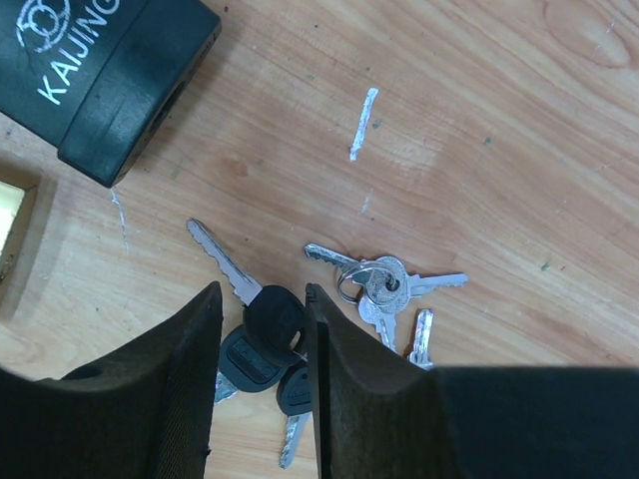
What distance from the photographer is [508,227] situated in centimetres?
18.6

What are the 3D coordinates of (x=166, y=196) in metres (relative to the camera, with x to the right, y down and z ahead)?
(-0.053, -0.015, 0.145)

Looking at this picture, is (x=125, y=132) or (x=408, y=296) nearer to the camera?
(x=125, y=132)

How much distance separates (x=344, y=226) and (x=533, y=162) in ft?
0.266

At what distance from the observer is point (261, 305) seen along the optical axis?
15.5 cm

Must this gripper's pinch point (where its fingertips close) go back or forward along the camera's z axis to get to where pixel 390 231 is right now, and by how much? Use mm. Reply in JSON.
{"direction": "forward", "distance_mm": 24}

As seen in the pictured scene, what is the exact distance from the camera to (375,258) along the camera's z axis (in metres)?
0.174

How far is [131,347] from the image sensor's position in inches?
3.44

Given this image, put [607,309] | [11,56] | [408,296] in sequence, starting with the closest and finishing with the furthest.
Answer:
[11,56]
[408,296]
[607,309]

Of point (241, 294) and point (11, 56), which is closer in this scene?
point (11, 56)

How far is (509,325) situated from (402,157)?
0.326 feet

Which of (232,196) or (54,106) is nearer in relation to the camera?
(54,106)

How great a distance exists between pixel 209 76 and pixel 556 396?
13.2 centimetres

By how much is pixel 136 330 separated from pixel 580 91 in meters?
0.194

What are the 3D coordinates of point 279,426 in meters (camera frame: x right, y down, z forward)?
(-0.018, 0.083, 0.190)

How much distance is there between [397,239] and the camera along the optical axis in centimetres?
17.4

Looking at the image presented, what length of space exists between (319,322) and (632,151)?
164 millimetres

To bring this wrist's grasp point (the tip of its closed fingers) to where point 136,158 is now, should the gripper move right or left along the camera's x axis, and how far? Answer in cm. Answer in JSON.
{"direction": "left", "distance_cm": 3.8}

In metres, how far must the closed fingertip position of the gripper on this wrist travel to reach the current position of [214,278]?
0.024

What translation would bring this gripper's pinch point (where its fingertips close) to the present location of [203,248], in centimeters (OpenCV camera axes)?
(-2.3, -1.5, 0.5)

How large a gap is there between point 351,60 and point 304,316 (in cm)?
9.2

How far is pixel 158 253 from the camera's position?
15.1 cm

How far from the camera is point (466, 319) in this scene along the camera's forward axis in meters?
0.197

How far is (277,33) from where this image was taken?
137 mm

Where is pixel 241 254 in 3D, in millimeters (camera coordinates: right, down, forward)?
(-30, 6, 159)

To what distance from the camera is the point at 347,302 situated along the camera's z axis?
17.7cm

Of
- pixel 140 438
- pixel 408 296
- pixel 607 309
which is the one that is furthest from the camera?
pixel 607 309
